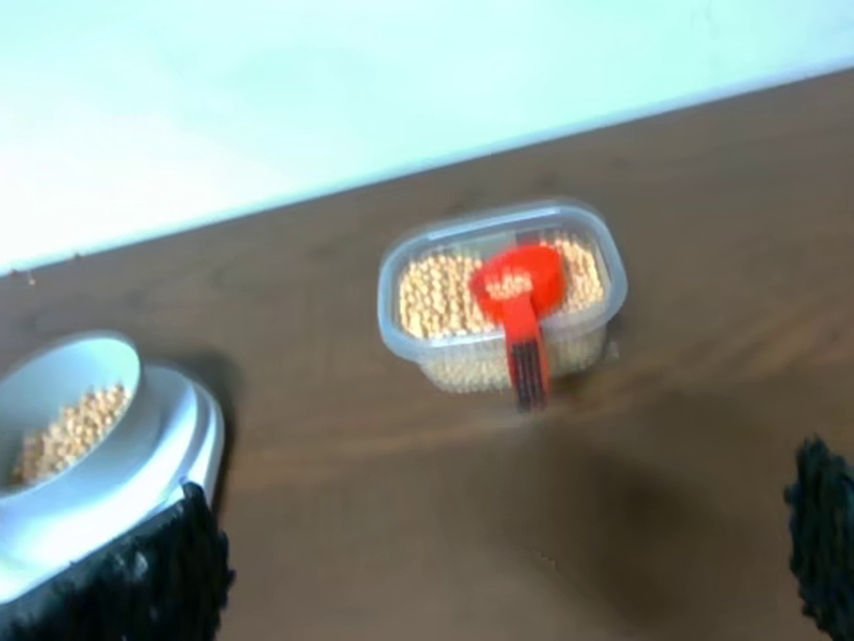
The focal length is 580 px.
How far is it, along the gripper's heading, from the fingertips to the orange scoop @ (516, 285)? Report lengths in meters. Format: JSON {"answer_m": 0.282}
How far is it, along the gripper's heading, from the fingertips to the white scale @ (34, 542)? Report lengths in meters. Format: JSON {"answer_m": 0.188}
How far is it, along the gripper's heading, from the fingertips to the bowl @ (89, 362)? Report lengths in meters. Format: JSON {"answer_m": 0.276}
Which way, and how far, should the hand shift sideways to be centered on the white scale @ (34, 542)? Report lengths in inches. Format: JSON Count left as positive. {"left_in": 10.9}
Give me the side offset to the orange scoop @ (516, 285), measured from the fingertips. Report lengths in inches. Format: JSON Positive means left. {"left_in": -0.7}
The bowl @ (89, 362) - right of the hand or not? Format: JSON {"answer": false}
